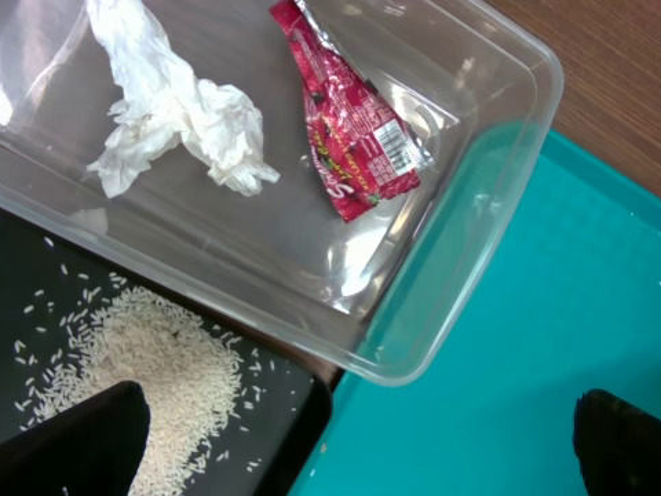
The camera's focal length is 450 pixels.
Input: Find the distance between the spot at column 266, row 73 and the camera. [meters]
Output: Looks like 0.305 m.
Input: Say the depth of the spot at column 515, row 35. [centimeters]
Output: It's about 21.2 cm away.
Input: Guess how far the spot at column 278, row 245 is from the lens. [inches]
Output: Its depth is about 12.2 in.
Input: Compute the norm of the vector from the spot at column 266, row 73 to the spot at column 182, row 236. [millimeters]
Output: roughly 123 mm
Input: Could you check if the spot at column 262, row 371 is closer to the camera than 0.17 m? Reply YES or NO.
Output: NO
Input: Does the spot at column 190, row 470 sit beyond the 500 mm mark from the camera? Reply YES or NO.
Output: NO
